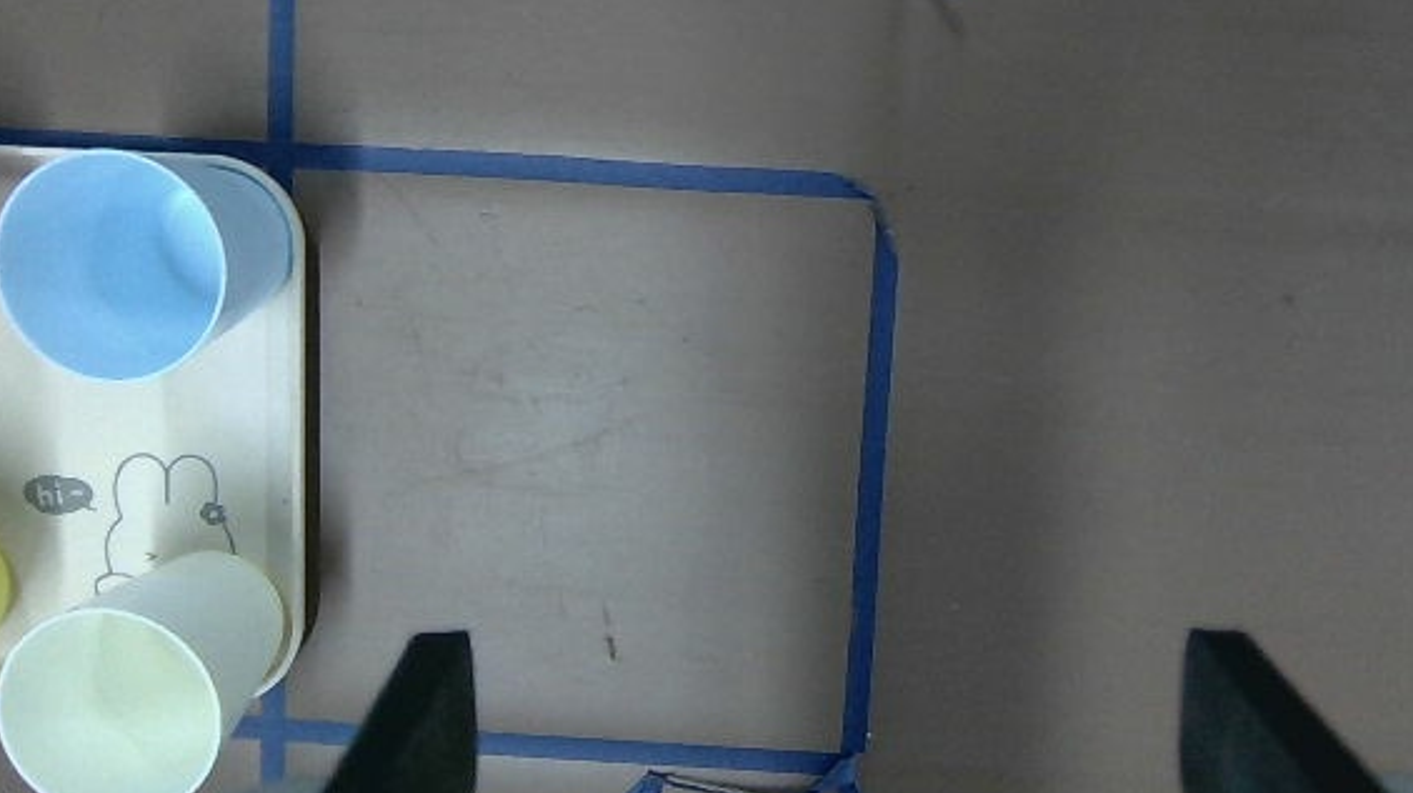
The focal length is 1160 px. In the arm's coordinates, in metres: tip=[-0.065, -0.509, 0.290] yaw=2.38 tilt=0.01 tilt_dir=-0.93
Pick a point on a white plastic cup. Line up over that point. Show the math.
White plastic cup: at (123, 696)
Spot straight below the gripper: (789, 306)
Error right in the picture ≈ -0.247 m
Error up in the picture ≈ -0.136 m
Picture right, in the arm's axes = (cos(yaw), sin(yaw)) = (cos(2.38), sin(2.38)) = (-0.724, 0.690)
Picture up, in the arm's axes = (-sin(yaw), cos(yaw)) = (-0.690, -0.724)
Move = error right × picture right + error up × picture up = -0.247 × (-0.724, 0.690) + (-0.136) × (-0.690, -0.724) = (0.273, -0.072) m
New position = tip + move = (-0.065, -0.509) + (0.273, -0.072) = (0.208, -0.581) m
Distance to move = √(0.273² + (-0.072)²) = 0.282 m
Lined up already (within 0.02 m)? 0.282 ≥ 0.02, so no
